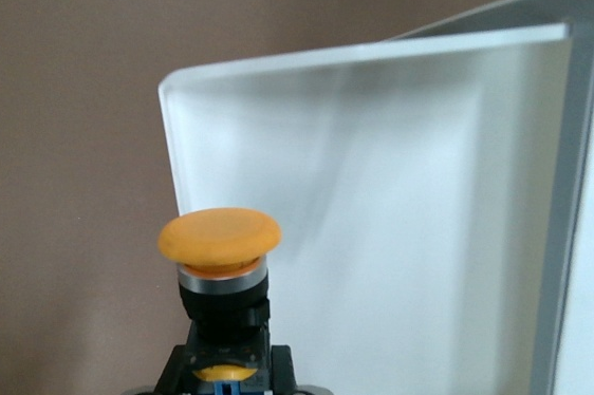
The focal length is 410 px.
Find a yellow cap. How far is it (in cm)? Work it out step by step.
Position in the image: (219, 240)
Edges: (159, 240), (279, 240)
Size in the image = 279 - 159 = 120 px
True size ≈ 3.8 cm
Distance = focal length * true size / size in the image = 410 * 3.8 / 120 = 13.0 cm
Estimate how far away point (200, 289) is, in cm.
12.6
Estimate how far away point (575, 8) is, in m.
0.14
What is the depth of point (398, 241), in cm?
22.5
